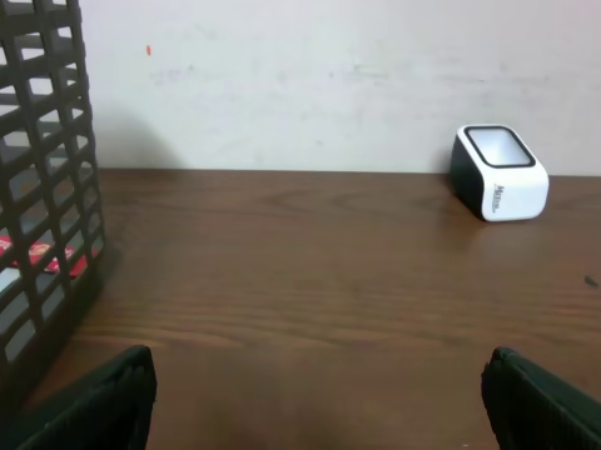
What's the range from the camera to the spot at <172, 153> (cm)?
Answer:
about 61.1 centimetres
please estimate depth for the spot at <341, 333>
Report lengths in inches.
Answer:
about 13.0 inches
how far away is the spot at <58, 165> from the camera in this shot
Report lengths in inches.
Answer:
about 10.9 inches
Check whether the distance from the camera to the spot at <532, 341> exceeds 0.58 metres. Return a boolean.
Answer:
false
